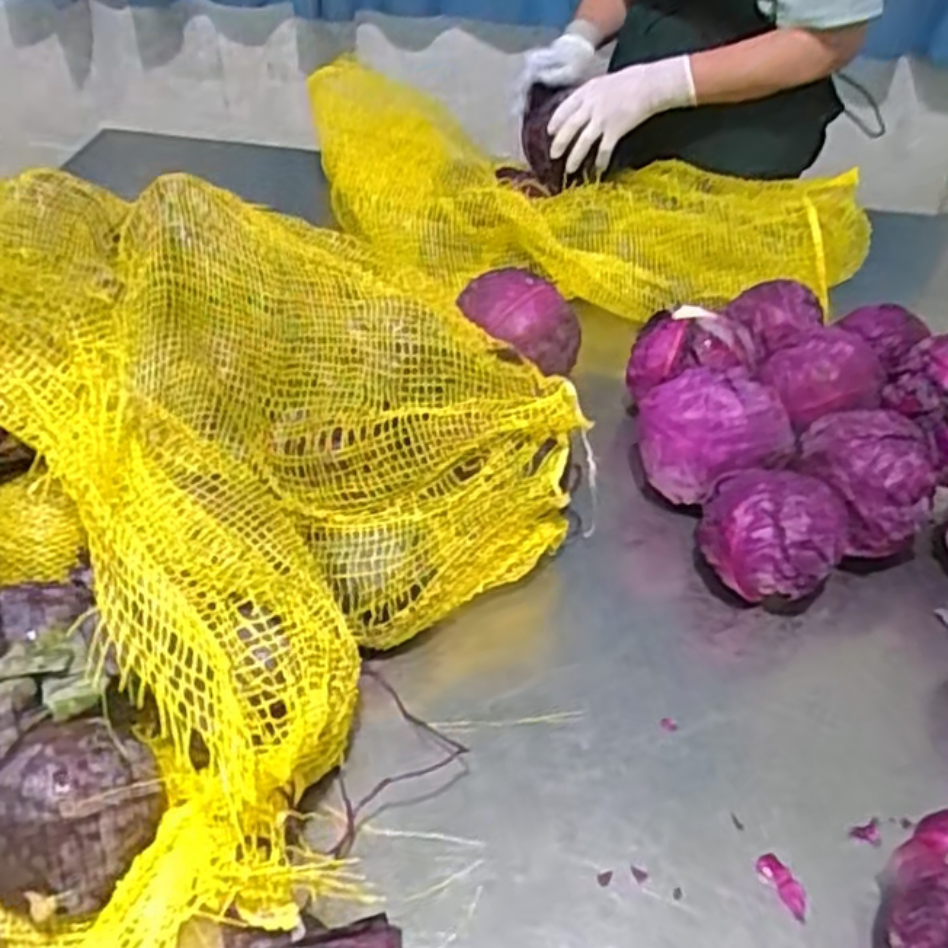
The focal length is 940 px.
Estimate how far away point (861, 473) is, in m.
0.711
